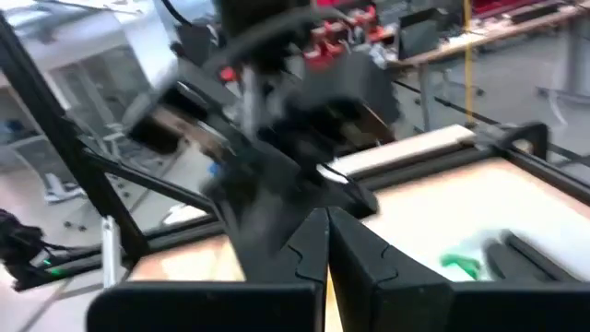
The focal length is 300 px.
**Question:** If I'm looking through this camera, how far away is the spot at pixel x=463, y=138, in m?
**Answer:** 0.595 metres.

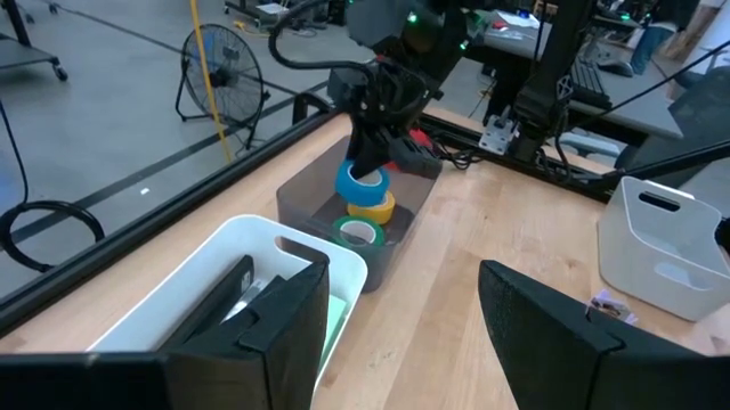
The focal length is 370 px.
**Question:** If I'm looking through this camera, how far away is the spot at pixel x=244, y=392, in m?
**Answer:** 0.053 metres.

